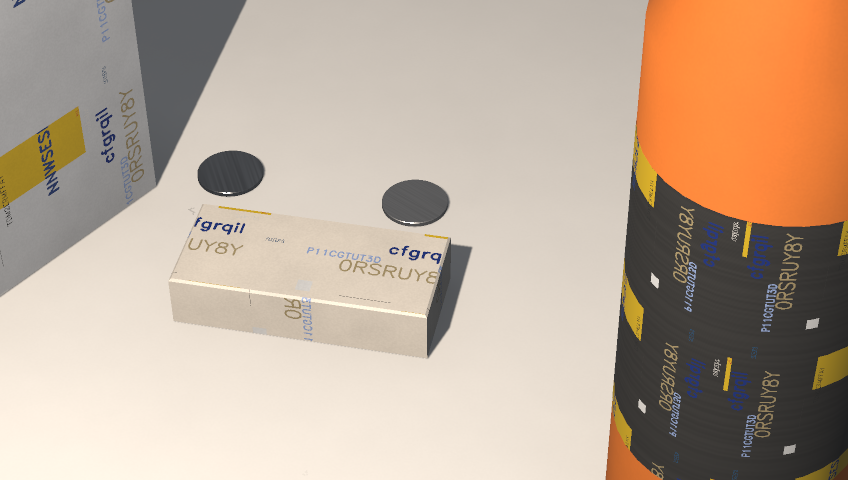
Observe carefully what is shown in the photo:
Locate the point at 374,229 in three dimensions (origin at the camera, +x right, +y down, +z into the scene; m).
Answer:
(-0.018, -0.004, 0.683)

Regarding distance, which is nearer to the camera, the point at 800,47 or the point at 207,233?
the point at 800,47

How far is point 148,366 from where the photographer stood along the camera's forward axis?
663 mm

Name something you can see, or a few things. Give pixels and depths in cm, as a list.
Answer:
- coin [230, 173]: 73.5 cm

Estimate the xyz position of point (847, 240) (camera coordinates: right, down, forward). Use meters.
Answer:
(0.109, 0.000, 0.497)

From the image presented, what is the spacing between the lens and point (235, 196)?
0.728 metres

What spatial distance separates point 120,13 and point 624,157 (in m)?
0.202

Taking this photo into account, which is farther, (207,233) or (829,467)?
(207,233)

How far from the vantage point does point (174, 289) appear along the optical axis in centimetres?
66.7

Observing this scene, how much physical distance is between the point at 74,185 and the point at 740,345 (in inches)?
10.91

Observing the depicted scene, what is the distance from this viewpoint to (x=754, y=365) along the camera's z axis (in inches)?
20.69

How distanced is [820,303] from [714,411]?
50 millimetres

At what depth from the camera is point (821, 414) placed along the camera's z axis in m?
0.544

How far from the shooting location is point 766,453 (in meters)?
0.549

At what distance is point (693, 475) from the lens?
1.845 feet

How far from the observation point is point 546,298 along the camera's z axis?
68.6 centimetres

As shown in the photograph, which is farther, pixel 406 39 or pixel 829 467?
pixel 406 39

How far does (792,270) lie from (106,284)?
11.23 inches
